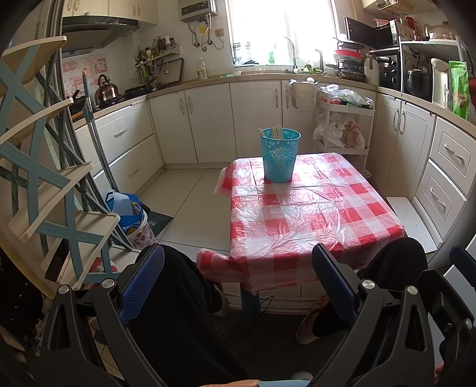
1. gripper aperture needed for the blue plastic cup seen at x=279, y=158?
11.7 centimetres
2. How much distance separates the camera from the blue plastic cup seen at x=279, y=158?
55.6 centimetres
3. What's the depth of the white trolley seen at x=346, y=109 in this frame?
85.7 centimetres
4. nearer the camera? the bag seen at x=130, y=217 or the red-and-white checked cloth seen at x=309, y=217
The red-and-white checked cloth
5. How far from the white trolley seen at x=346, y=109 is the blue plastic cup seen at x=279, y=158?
70.8 centimetres
